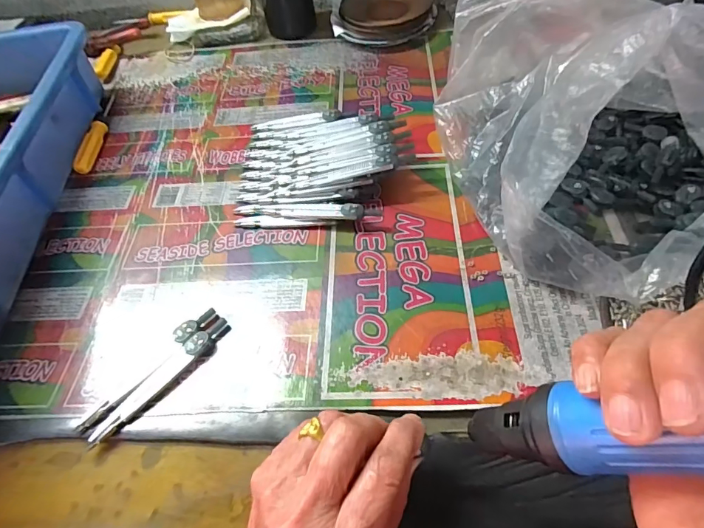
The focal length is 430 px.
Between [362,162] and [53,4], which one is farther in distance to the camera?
[53,4]

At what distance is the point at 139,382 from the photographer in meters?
0.302

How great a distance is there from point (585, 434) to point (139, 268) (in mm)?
344

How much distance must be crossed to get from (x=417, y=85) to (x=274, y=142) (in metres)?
0.177

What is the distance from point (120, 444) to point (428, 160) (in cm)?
33.2

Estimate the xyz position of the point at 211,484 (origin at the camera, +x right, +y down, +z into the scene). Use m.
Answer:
(-0.085, 0.134, 0.270)

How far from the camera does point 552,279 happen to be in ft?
1.007

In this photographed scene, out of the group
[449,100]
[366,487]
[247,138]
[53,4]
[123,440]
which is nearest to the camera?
[366,487]

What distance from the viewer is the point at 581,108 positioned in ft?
1.044

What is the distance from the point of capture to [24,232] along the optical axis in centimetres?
36.1

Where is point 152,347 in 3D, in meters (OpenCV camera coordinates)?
(-0.143, 0.059, 0.314)

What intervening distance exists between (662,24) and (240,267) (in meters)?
0.352

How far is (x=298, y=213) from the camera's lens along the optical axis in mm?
374

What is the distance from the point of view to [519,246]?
1.026ft

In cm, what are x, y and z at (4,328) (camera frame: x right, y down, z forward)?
(-26.9, 5.0, 34.3)

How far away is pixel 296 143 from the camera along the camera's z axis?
16.03 inches

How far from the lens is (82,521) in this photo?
10.42 inches

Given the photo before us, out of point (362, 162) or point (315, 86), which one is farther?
point (315, 86)

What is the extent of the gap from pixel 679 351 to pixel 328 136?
0.330 metres

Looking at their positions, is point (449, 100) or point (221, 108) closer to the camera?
point (449, 100)

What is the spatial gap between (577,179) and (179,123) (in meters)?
0.407

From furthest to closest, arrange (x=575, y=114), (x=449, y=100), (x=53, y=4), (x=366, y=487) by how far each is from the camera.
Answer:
(x=53, y=4) > (x=449, y=100) > (x=575, y=114) > (x=366, y=487)

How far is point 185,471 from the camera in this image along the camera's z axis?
277 mm
